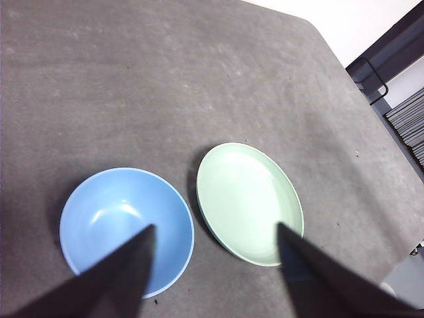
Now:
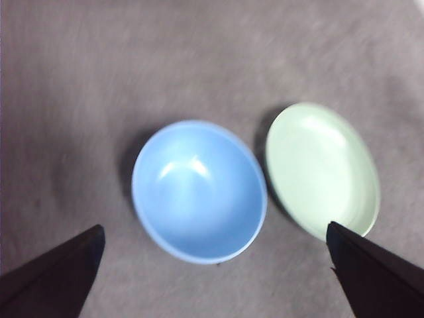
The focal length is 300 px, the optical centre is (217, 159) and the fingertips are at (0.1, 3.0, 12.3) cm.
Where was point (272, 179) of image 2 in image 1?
[204, 213]
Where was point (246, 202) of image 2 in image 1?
[177, 237]
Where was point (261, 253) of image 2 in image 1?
[198, 287]
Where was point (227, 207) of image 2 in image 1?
[159, 244]
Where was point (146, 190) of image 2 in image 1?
[76, 238]
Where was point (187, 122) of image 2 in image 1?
[117, 168]
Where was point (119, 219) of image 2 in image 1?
[52, 269]
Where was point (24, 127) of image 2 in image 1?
out of view
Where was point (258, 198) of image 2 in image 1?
[188, 232]
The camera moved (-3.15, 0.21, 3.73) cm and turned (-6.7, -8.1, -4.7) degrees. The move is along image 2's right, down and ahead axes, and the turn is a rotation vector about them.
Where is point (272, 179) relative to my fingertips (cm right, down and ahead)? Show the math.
Match in image 1: (204, 213)
Lens distortion: small
Without the rotation = (204, 213) rotated by (6.7, 8.1, 4.7) degrees = (243, 178)
Disparity in x = 243 − 272 = -29 px
Pixels from centre = 243 − 217 = 26 px
Depth = (focal length × move right − pixels from centre × move ahead) / disparity = (300 × (-3.15) − 26 × 3.73) / (-29) = (-945 − 96.98) / (-29) = -1041.98 / (-29) = 35.9 cm
Right of the camera = (x − centre x) × depth / focal length = (272 − 217) × 35.9 / 300 = 6.6 cm
Down from the camera = (y − centre y) × depth / focal length = (179 − 159) × 35.9 / 300 = 2.4 cm
Offset = (right, down, depth) − fingertips = (6.6, 2.4, 35.9) − (0.1, 3.0, 12.3) = (6.5, -0.6, 23.6) cm
Would closing now pinch that exact spot? no
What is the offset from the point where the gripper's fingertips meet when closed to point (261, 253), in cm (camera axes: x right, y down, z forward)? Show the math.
Match in image 1: (198, 287)
Lens distortion: small
Without the rotation = (198, 287) rotated by (6.7, 8.1, 4.7) degrees = (232, 247)
Disparity in x = 232 − 261 = -29 px
Pixels from centre = 232 − 217 = 15 px
Depth = (focal length × move right − pixels from centre × move ahead) / disparity = (300 × (-3.15) − 15 × 3.73) / (-29) = (-945 − 55.95) / (-29) = -1000.95 / (-29) = 34.5 cm
Right of the camera = (x − centre x) × depth / focal length = (261 − 217) × 34.5 / 300 = 5.1 cm
Down from the camera = (y − centre y) × depth / focal length = (253 − 159) × 34.5 / 300 = 10.8 cm
Offset = (right, down, depth) − fingertips = (5.1, 10.8, 34.5) − (0.1, 3.0, 12.3) = (5.0, 7.8, 22.2) cm
Would closing now pinch that exact spot? no
